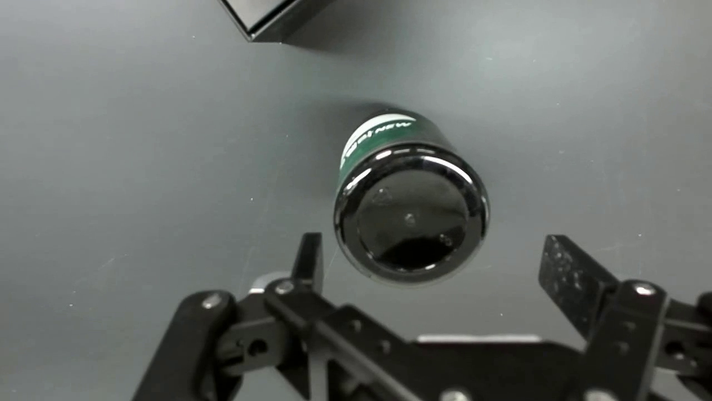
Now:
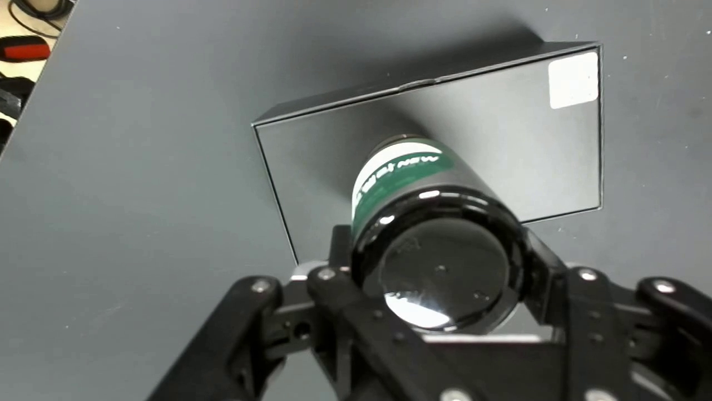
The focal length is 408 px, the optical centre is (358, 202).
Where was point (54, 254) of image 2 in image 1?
[15, 216]
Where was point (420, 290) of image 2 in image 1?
moved
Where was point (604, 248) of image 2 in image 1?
out of view
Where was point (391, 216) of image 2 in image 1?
moved
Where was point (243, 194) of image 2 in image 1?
[184, 39]
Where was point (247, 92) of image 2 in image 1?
out of view
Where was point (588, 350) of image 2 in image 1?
on the gripper
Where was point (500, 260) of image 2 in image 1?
moved
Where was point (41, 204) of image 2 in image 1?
out of view
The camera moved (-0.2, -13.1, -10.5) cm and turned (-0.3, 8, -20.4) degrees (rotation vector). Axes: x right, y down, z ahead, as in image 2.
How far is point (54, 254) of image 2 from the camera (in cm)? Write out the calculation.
Match in image 1: (15, 216)
Lens distortion: small
With the camera's turn undone = (15, 216) rotated by (0.3, -8, 20.4) degrees = (-75, 67)
Parallax in y = 67 - 254 = -187 px
Pixels from centre = 67 - 202 = -135 px
Depth = (focal length * move down - pixels from centre * move ahead) / parallax = (408 * (-13.1) - (-135) * (-10.5)) / (-187) = (-5344.8 - 1417.5) / (-187) = -6762.3 / (-187) = 36.2 cm
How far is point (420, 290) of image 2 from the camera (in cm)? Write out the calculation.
Match in image 1: it moved, so can't triangulate
Estimated depth ≈ 14.4 cm
